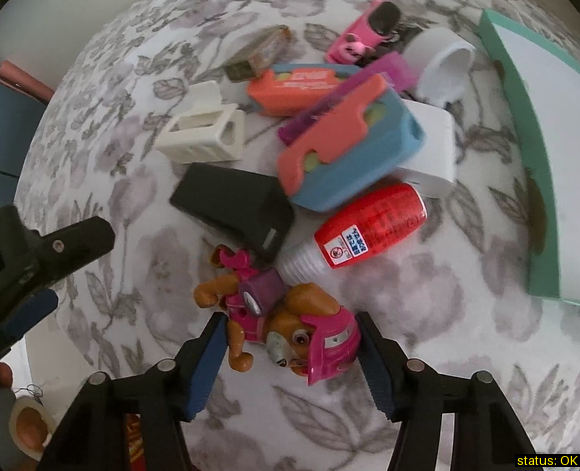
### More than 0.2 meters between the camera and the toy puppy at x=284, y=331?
nope

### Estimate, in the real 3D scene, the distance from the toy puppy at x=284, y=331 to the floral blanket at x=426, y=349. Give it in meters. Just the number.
0.077

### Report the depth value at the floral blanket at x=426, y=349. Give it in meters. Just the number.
0.107

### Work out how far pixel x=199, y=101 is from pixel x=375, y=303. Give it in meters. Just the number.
0.162

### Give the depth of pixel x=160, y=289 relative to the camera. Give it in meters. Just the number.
0.152

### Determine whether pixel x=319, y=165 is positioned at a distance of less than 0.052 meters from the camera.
nope

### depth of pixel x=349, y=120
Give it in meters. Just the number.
0.095

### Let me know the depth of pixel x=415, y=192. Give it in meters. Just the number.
0.103

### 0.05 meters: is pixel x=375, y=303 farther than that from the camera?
yep

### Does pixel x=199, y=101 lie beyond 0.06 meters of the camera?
yep

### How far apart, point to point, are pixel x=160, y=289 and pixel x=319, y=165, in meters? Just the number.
0.129

